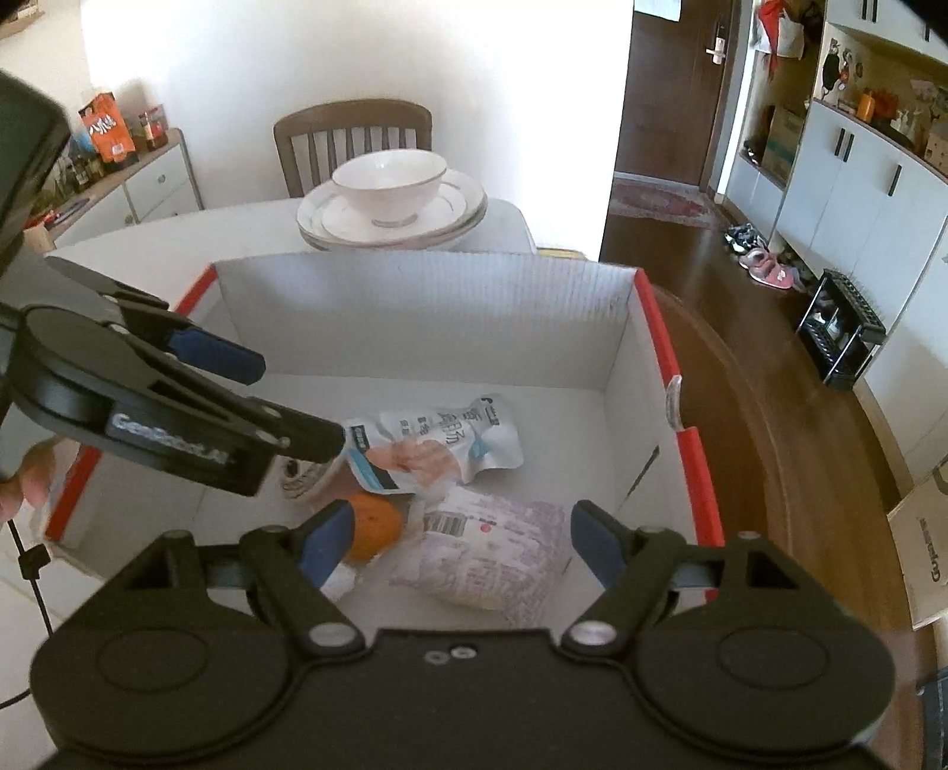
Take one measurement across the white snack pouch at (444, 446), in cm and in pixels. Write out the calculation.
Real size ~ 10.5 cm
Edges: (348, 462), (517, 434)
Size in pixels = sqrt((517 - 348)**2 + (462 - 434)**2) = 171 px
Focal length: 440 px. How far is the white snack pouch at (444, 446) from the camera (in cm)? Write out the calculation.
Distance = focal length * real size / size in pixels = 440 * 10.5 / 171 = 27.0 cm
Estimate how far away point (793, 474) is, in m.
1.09
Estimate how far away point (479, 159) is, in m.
1.08
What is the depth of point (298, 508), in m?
0.25
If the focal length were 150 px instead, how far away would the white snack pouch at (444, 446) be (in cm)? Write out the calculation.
Distance = focal length * real size / size in pixels = 150 * 10.5 / 171 = 9.2 cm
